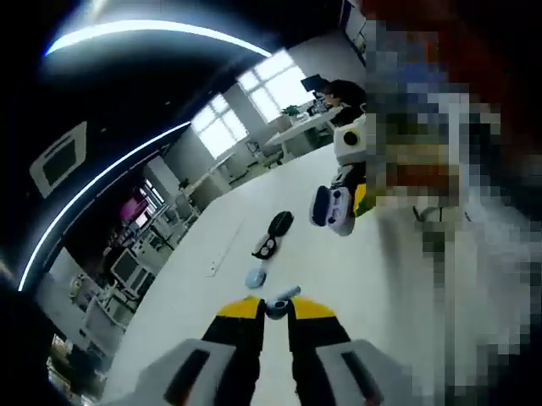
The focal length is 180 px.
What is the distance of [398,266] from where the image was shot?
0.778ft

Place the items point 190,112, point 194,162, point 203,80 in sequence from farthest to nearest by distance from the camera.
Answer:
point 194,162 > point 190,112 > point 203,80

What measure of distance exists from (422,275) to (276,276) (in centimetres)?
30.1

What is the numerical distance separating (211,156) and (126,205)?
3800 mm

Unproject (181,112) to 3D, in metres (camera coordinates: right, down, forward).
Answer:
(-2.576, -2.829, 3.827)

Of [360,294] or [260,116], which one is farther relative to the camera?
[260,116]

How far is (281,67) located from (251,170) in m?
3.136

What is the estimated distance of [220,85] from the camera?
12.730 ft

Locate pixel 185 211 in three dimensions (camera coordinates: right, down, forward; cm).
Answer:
(-143.9, -6.0, 262.6)

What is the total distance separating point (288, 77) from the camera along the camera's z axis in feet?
12.080

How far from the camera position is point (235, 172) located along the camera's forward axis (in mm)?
5235

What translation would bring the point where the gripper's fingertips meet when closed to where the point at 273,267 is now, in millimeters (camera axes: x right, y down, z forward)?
(-3, 77, 293)

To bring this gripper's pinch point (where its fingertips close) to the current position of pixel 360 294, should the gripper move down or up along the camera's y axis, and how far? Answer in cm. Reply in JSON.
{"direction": "down", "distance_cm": 8.0}

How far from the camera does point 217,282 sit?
0.496 meters

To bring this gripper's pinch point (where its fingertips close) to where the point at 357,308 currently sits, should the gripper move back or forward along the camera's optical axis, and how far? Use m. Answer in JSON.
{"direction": "forward", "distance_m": 0.106}

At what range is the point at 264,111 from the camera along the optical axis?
4.453 metres

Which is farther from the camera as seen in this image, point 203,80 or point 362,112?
point 203,80

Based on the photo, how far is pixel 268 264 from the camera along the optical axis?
438 millimetres

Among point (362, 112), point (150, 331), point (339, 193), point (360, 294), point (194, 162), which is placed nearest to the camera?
point (339, 193)

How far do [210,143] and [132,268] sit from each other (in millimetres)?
4741

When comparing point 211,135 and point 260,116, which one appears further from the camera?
point 211,135

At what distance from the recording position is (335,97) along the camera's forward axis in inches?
73.56

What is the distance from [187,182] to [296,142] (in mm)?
2930

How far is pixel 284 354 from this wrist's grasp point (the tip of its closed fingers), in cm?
20.9

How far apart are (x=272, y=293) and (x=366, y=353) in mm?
331

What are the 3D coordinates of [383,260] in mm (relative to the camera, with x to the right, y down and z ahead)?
(189, 81, 265)

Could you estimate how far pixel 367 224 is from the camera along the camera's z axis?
34.7 centimetres
